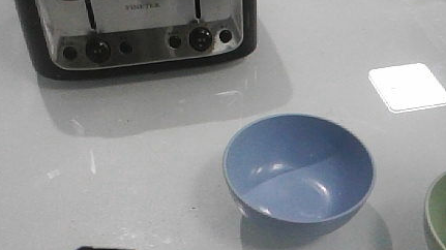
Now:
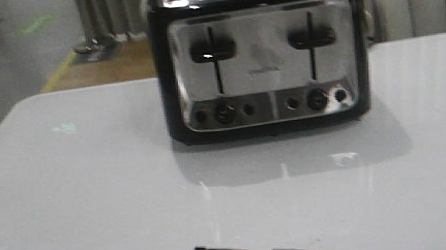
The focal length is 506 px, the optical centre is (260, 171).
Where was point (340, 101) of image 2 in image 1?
[225, 42]
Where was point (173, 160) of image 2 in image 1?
[39, 98]
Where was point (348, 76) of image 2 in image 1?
[234, 17]
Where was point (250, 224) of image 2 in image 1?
[128, 188]
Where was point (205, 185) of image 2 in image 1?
[76, 134]
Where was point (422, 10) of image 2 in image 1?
out of view
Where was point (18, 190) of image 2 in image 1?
out of view
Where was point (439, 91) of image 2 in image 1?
[324, 25]
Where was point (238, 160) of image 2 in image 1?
[115, 103]
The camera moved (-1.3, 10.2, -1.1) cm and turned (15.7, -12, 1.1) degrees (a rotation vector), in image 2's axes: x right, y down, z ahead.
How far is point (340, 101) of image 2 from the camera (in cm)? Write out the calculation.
In image 1: (225, 42)
Lens distortion: small
Corrected for the turn = (225, 42) rotated by (-15.7, 12, -1.1) degrees = (331, 183)
Parallax in y = 183 − 101 = 82 px
Pixels from centre = 183 − 171 = 12 px
Depth = (focal length × move down − pixels from centre × move ahead) ÷ parallax = (506 × 10.2 − 12 × (-1.1)) ÷ 82 = (5161.2 − (-13.2)) ÷ 82 = 5174.4 ÷ 82 = 63.1 cm
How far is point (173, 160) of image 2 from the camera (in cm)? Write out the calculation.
In image 1: (39, 98)
Lens distortion: small
Corrected for the turn = (39, 98) rotated by (-15.7, 12, -1.1) degrees = (157, 241)
Parallax in y = 241 − 160 = 81 px
Pixels from centre = 241 − 171 = 70 px
Depth = (focal length × move down − pixels from centre × move ahead) ÷ parallax = (506 × 10.2 − 70 × (-1.1)) ÷ 81 = (5161.2 − (-77)) ÷ 81 = 5238.2 ÷ 81 = 64.7 cm
